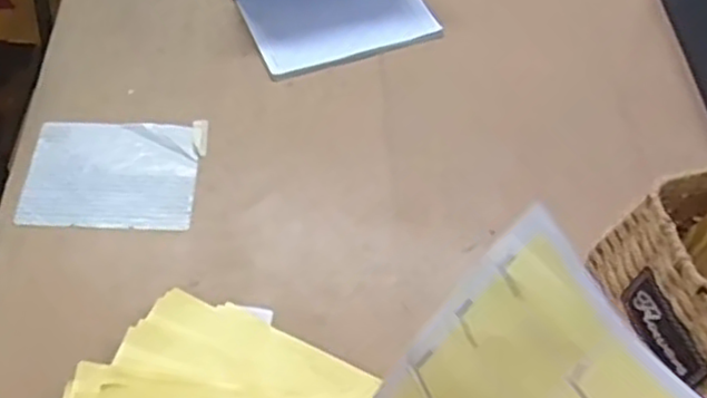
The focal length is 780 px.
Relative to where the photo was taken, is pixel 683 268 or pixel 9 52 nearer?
pixel 683 268

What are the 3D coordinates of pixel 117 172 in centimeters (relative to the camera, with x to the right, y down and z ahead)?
(-27.7, -3.1, 89.4)

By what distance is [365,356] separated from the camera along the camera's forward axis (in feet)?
2.581

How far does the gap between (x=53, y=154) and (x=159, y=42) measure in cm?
22.3

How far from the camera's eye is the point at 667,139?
0.983m

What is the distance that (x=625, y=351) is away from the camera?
0.512 meters

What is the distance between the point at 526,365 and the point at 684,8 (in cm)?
77.7

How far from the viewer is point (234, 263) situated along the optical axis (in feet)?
2.777

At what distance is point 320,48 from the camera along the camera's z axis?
1.023m

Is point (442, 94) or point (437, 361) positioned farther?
point (442, 94)

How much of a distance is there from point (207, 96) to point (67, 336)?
0.359m

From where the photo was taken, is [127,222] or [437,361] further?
[127,222]

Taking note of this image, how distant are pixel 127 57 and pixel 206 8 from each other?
0.144 metres

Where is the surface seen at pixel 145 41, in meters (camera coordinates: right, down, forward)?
(-0.281, -0.211, 1.021)

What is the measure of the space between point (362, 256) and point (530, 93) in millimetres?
322

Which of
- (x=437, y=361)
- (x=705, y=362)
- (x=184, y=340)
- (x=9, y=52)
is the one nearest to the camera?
(x=437, y=361)

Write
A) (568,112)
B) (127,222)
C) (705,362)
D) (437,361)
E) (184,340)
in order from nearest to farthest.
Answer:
(437,361), (705,362), (184,340), (127,222), (568,112)

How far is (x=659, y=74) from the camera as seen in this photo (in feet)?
3.384

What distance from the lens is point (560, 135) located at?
0.971 metres

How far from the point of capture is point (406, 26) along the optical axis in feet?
3.449

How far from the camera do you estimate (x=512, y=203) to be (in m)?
0.907

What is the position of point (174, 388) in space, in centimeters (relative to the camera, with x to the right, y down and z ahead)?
(-17.0, 17.9, 73.6)

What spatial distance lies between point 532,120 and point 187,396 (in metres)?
0.533
